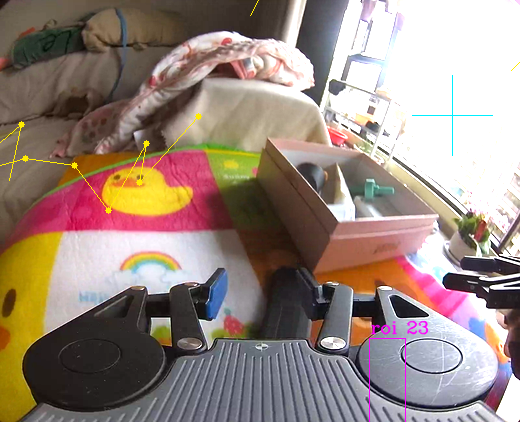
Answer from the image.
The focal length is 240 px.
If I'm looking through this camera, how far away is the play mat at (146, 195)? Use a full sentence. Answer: The play mat at (146, 195) lies at roughly 28.4 cm from the camera.
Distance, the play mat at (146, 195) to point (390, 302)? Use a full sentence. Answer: From the play mat at (146, 195) to point (390, 302) it is 28.8 cm.
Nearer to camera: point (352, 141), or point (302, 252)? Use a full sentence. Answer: Comparing point (352, 141) with point (302, 252), the nearer to the camera is point (302, 252).
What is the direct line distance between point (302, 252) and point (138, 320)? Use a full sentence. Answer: Taking depth into account, point (302, 252) and point (138, 320) are 20.8 cm apart.
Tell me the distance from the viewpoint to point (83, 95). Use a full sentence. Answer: From the lens, point (83, 95) is about 60.1 cm away.
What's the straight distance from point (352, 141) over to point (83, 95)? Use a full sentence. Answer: The actual distance between point (352, 141) and point (83, 95) is close to 257.9 cm.
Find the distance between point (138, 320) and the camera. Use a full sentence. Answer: From the viewpoint of this photo, point (138, 320) is 6.7 cm away.
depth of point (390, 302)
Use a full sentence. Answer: Point (390, 302) has a depth from the camera of 7.9 cm.
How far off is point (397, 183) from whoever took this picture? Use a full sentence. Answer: From the lens, point (397, 183) is about 34.9 cm away.
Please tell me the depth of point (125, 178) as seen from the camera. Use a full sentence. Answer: The z-distance from the camera to point (125, 178) is 30.0 cm.
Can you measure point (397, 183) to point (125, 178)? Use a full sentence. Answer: Point (397, 183) and point (125, 178) are 41.3 cm apart.
